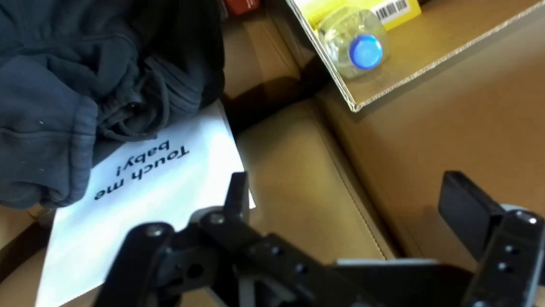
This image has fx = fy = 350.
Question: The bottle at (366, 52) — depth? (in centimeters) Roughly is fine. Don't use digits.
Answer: Forty centimetres.

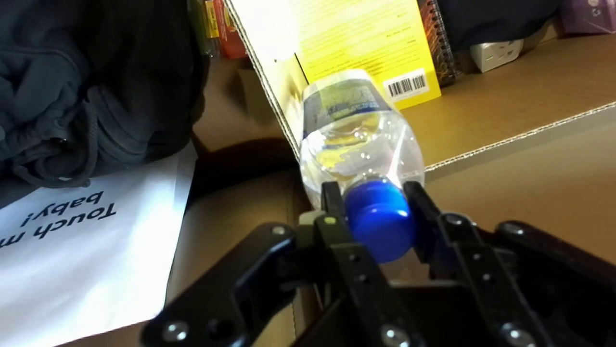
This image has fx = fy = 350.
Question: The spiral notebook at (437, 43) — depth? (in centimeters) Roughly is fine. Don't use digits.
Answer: Forty-two centimetres.

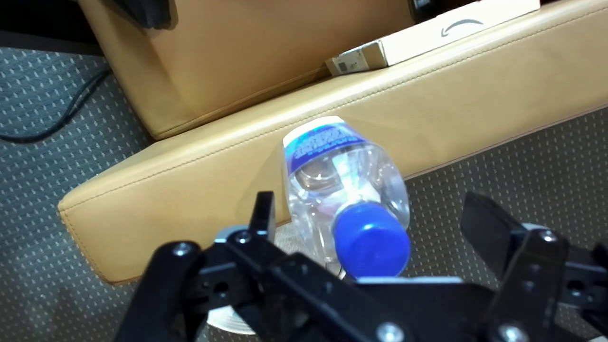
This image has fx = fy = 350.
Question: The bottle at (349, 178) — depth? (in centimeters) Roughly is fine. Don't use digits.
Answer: Seventeen centimetres.

